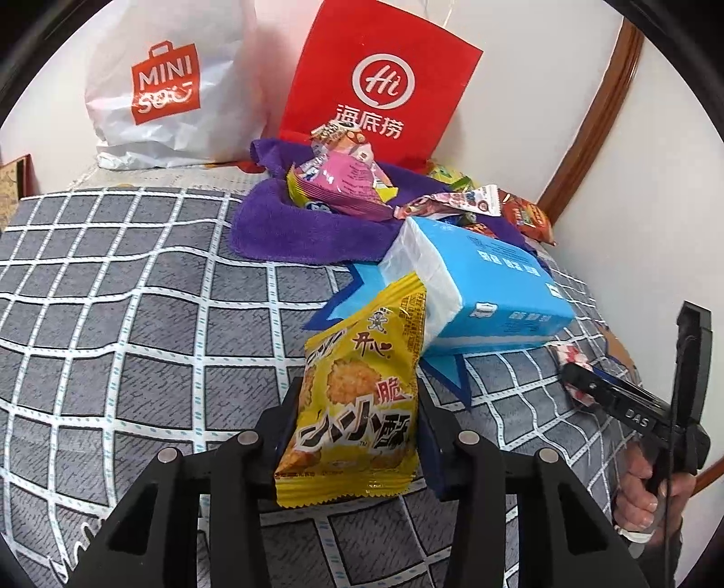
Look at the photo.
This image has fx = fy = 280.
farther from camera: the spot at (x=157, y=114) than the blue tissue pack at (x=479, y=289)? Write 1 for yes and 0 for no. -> 1
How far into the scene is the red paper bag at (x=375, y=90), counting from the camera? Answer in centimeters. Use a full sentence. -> In camera coordinates, the red paper bag at (x=375, y=90) has a depth of 27.8cm.
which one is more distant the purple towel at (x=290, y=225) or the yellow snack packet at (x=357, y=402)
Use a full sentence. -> Between the purple towel at (x=290, y=225) and the yellow snack packet at (x=357, y=402), the greater distance from the camera belongs to the purple towel.
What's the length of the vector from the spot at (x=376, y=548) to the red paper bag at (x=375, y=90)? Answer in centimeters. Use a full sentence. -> The distance from the spot at (x=376, y=548) to the red paper bag at (x=375, y=90) is 43.4cm.
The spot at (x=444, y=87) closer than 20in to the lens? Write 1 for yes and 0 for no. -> 1
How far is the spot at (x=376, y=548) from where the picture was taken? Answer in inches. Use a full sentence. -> From the lens, the spot at (x=376, y=548) is about 3.3in away.
